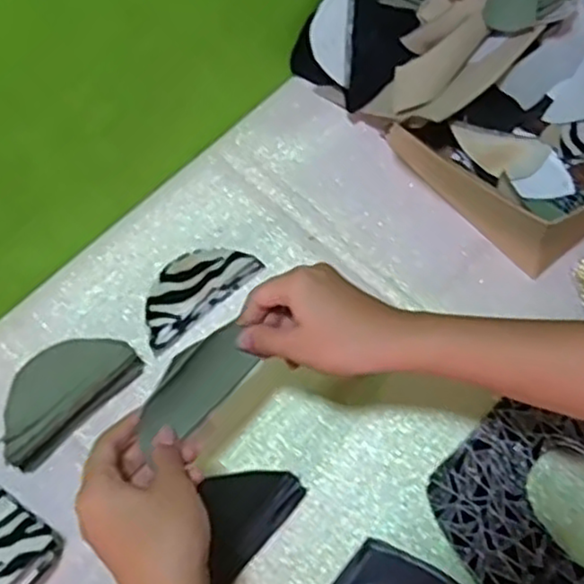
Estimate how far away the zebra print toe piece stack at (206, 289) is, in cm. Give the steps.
Edges: (149, 347), (256, 257)
Actual size ≈ 12.4 cm
Size in the image = √((256 - 149)² + (347 - 257)²) = 140 px
Focal length ≈ 720 px
Distance = focal length × actual size / size in the image = 720 × 12.4 / 140 = 63.8 cm
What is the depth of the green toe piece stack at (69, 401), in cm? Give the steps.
Edges: (5, 460), (132, 347)
Actual size ≈ 13.9 cm
Size in the image = √((132 - 5)² + (460 - 347)²) = 170 px
Distance = focal length × actual size / size in the image = 720 × 13.9 / 170 = 58.9 cm
